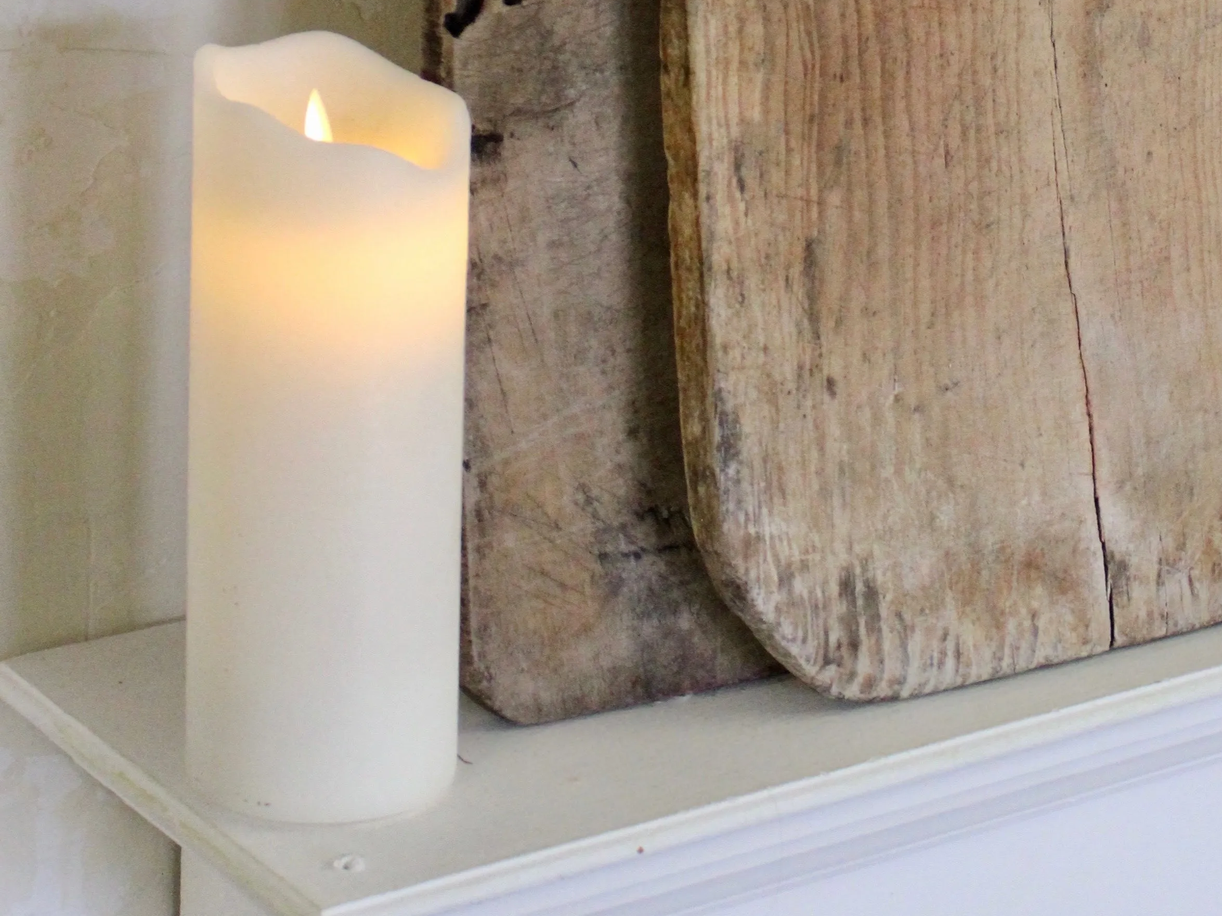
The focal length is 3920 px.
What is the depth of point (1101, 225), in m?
1.102
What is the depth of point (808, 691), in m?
1.068
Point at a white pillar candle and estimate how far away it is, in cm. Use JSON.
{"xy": [325, 434], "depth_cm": 97.5}
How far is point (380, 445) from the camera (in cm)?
97.9
